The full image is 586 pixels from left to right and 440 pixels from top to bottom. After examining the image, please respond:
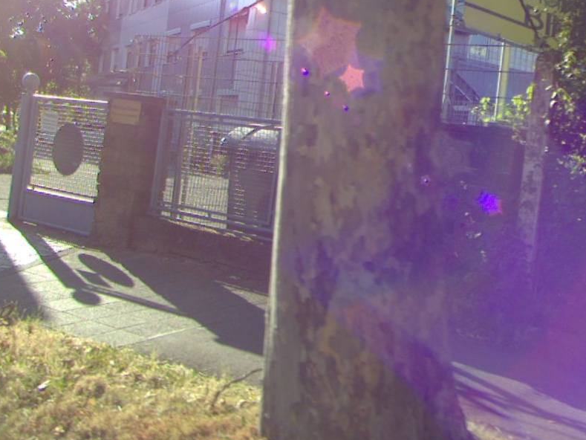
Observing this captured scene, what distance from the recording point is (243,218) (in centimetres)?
727

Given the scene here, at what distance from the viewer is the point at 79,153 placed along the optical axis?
8857 millimetres

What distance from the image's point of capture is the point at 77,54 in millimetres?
50622

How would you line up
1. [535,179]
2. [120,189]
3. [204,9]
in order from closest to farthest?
[535,179]
[120,189]
[204,9]

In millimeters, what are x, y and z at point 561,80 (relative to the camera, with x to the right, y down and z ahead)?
(1991, -986, 5165)

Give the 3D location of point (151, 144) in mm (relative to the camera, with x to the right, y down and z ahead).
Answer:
(-1469, -783, 7968)

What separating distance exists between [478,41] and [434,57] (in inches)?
140

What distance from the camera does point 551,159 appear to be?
5112 millimetres

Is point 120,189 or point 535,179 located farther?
point 120,189

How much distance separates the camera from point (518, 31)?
21.1ft

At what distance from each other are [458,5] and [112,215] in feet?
20.8

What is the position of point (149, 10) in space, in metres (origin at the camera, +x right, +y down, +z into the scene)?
(-8.03, -11.47, 42.19)

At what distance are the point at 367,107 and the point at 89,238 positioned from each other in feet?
22.3

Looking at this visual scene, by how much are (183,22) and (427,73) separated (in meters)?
35.8

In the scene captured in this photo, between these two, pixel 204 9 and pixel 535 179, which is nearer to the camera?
pixel 535 179

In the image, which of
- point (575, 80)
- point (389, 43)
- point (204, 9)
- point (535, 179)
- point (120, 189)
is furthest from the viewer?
point (204, 9)

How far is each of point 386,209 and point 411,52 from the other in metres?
0.50

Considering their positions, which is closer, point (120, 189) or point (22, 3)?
point (120, 189)

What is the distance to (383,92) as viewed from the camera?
2.35 metres

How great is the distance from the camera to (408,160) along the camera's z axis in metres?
2.38

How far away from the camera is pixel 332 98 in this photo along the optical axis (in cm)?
239

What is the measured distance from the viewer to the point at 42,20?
49.4 meters

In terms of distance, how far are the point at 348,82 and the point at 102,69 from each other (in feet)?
176
